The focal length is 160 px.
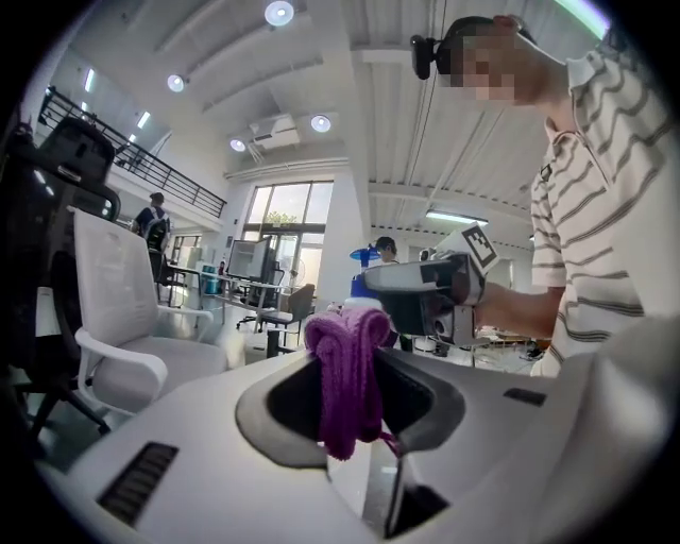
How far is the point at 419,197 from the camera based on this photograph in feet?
7.578

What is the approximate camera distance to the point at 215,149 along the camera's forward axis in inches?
154.08

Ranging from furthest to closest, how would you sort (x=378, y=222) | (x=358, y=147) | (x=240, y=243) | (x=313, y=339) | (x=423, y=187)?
(x=378, y=222) > (x=423, y=187) > (x=240, y=243) > (x=358, y=147) > (x=313, y=339)

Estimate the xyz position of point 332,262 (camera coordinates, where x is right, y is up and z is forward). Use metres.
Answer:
(-0.291, 0.229, 4.366)

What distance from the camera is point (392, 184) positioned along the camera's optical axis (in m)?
2.394

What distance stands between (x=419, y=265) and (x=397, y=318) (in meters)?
0.085

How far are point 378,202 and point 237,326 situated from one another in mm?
3304

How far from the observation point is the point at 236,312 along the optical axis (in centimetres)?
275.6

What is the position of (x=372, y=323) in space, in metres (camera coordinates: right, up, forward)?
(0.017, -0.030, 0.088)

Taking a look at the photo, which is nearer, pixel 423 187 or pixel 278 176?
pixel 423 187

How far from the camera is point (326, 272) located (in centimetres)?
435.8

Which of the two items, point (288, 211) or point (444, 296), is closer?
point (444, 296)

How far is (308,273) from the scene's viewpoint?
4698 millimetres

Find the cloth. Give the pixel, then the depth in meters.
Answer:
[346,366], 0.078 meters

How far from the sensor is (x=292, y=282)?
4560 millimetres

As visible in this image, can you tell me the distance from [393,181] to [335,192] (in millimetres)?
2695

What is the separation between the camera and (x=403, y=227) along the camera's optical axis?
3.975 meters

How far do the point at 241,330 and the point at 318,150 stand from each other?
17.413 ft
